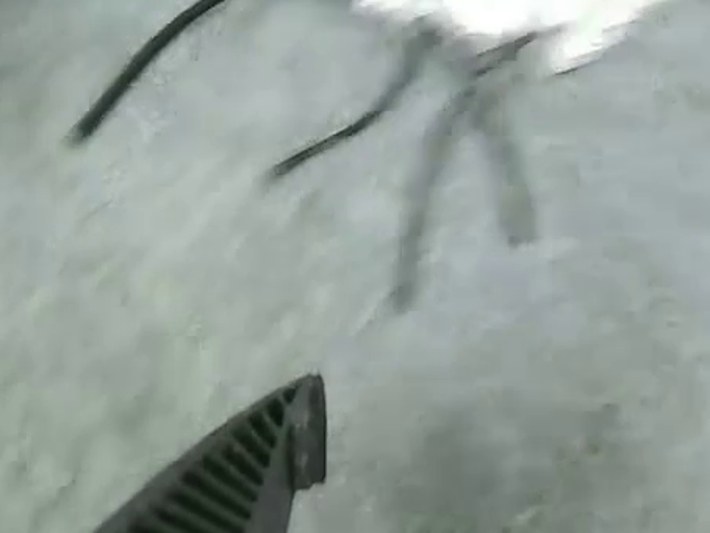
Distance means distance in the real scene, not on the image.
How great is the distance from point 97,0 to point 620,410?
0.827 feet

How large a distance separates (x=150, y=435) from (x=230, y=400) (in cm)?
2.7

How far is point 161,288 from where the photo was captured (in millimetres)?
244

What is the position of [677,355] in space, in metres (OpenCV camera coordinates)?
(0.135, 0.037, 0.295)

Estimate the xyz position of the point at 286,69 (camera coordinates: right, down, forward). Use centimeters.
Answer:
(-2.6, -7.6, 27.5)

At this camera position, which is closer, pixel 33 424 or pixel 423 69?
pixel 33 424

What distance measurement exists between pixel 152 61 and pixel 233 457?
194 mm

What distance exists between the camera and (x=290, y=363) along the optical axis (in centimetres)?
25.0

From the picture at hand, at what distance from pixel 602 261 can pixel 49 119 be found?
21.9 cm

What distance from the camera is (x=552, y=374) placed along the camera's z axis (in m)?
0.277

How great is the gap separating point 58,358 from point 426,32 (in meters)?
0.189

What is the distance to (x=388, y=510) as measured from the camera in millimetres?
248

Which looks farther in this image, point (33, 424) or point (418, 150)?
point (418, 150)

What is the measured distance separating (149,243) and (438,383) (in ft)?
0.380

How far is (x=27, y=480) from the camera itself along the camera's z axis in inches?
8.67

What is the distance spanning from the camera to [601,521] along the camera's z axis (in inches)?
10.61

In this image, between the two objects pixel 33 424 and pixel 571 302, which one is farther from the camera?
pixel 571 302

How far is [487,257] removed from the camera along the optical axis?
28.0 cm

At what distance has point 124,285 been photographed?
0.790 feet

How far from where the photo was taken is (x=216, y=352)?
0.244 meters

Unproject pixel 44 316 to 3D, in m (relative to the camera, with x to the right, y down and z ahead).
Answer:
(-0.100, 0.016, 0.232)
